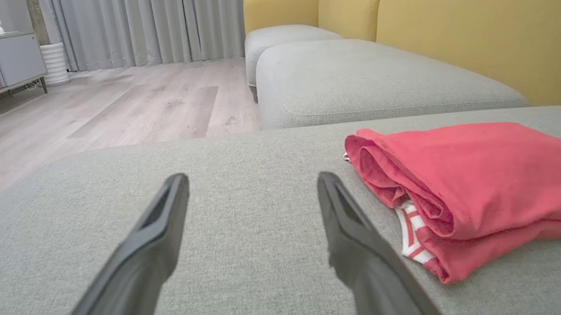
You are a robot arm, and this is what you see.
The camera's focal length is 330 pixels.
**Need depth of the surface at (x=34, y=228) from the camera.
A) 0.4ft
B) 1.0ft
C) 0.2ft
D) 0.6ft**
B

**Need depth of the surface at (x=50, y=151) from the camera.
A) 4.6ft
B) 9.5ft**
A

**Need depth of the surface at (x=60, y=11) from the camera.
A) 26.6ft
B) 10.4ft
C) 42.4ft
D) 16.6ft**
B

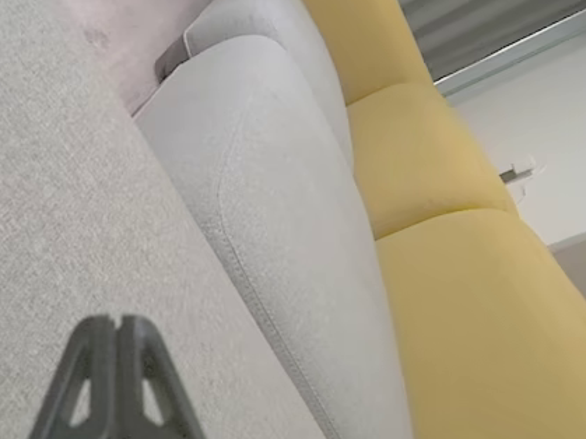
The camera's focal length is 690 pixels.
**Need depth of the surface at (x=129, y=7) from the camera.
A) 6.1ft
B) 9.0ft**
A

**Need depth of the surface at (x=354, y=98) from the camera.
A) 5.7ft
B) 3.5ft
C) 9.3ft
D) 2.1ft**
C

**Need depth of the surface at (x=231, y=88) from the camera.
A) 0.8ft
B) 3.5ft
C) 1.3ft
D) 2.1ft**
B

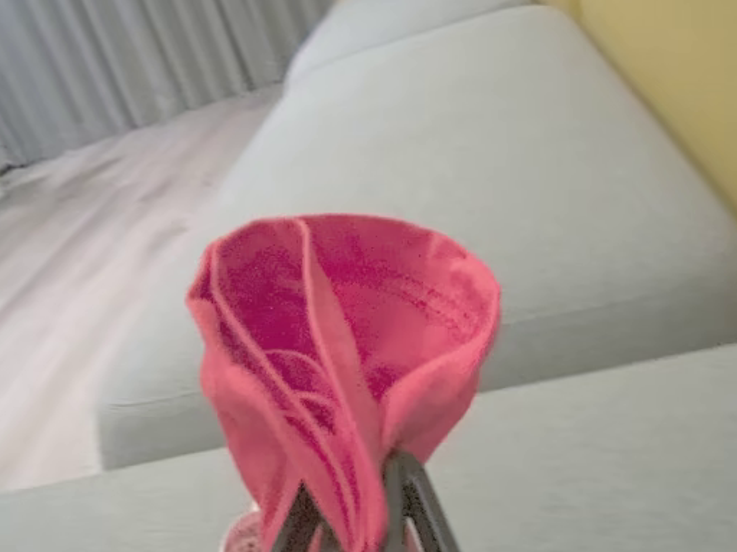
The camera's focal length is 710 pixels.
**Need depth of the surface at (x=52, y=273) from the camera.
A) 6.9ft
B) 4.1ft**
A

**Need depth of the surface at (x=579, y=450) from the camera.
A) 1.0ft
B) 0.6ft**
A

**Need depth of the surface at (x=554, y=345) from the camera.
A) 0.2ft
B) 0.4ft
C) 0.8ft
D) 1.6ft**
D

